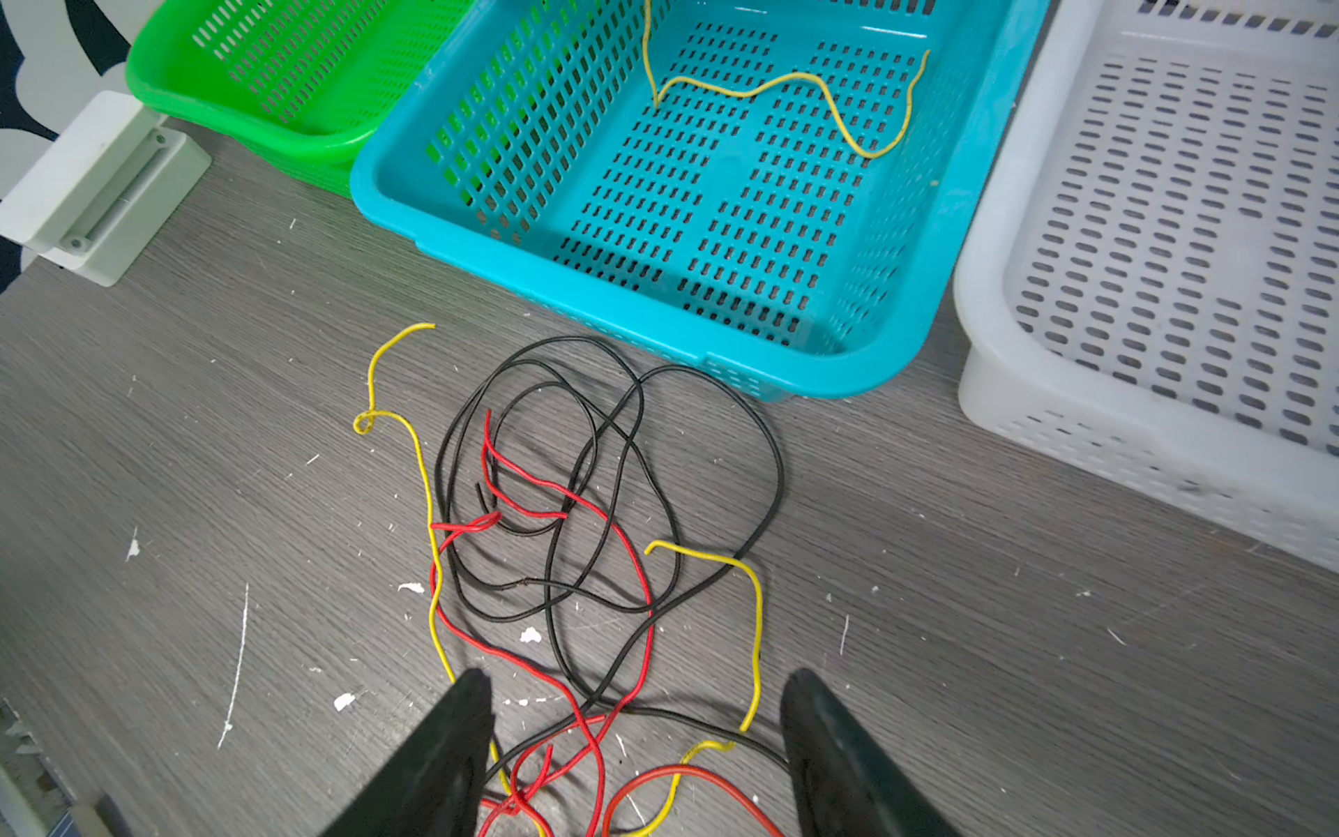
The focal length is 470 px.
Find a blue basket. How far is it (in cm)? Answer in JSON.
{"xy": [699, 224], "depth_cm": 29.9}
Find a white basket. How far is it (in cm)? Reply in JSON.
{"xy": [1146, 289], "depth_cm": 23.8}
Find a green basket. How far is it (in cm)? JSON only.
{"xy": [290, 74], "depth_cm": 38.8}
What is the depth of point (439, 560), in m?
0.262
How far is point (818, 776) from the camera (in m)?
0.079
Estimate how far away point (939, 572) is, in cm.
21.6
